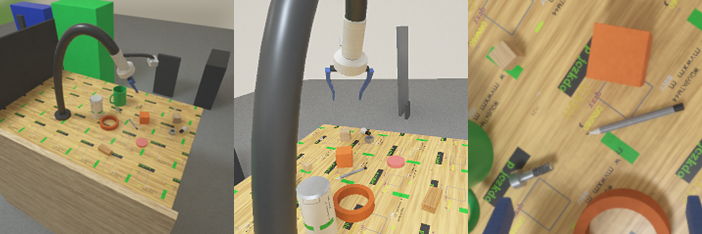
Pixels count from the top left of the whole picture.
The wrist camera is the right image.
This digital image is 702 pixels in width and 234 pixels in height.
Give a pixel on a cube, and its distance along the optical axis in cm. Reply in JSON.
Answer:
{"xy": [619, 54], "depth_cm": 30.2}

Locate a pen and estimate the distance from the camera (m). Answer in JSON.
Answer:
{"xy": [638, 119], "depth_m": 0.347}

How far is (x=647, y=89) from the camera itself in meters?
0.348

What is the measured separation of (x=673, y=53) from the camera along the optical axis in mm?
337

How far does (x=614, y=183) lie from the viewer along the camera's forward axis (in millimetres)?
371

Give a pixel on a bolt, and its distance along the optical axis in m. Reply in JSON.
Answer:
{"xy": [522, 177], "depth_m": 0.380}

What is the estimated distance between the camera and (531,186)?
1.296 feet

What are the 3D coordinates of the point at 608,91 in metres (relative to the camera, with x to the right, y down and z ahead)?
(0.024, -0.027, 0.359)

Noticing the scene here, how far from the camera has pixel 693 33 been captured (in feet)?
1.080

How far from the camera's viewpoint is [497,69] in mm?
385

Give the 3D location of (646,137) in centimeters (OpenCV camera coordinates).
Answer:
(6.3, 2.1, 35.6)

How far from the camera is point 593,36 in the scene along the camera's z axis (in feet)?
1.001

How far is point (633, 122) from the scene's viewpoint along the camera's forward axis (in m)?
0.349
